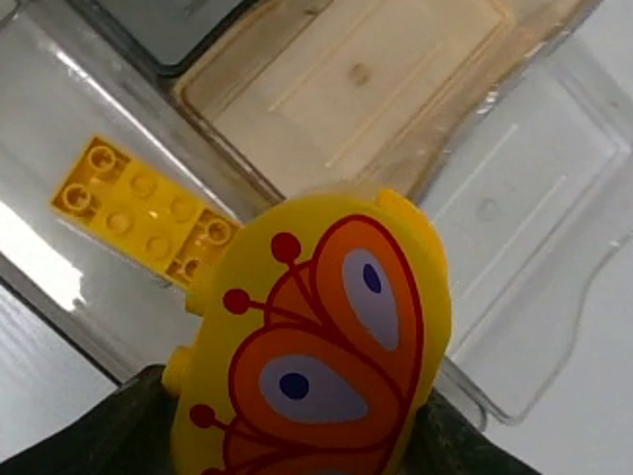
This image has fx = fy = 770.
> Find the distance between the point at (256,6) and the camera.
approximately 0.257 meters
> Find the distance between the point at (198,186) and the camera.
approximately 0.305 meters
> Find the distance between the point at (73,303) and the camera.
approximately 0.289 meters
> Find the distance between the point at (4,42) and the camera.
approximately 0.293 meters
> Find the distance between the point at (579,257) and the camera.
approximately 0.348 meters
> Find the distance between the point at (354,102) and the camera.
approximately 0.326 meters
